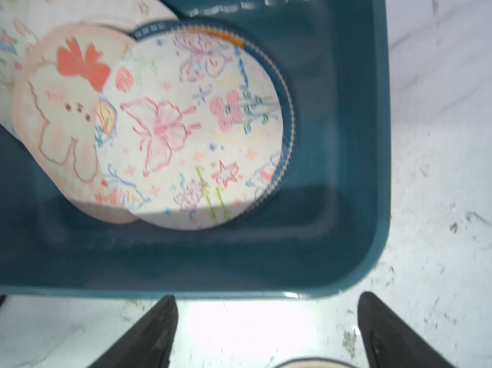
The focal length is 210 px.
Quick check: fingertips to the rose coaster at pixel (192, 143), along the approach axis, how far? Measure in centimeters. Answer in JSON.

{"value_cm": 13.5}

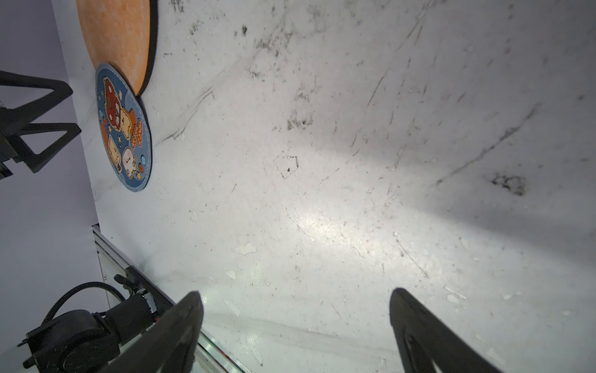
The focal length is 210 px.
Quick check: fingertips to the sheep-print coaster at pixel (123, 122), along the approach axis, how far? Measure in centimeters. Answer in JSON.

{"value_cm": 26.1}

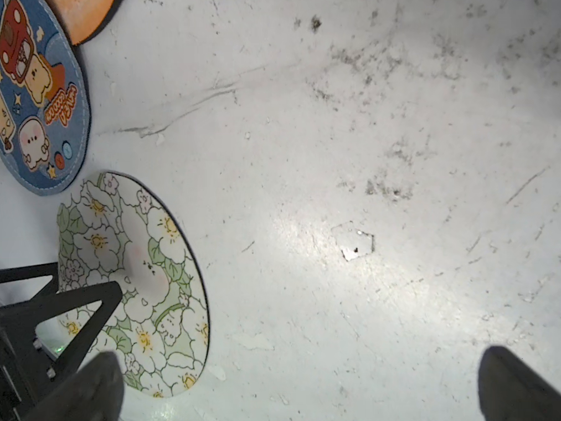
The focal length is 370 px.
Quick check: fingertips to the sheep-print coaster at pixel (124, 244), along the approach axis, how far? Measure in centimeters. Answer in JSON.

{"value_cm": 17.9}

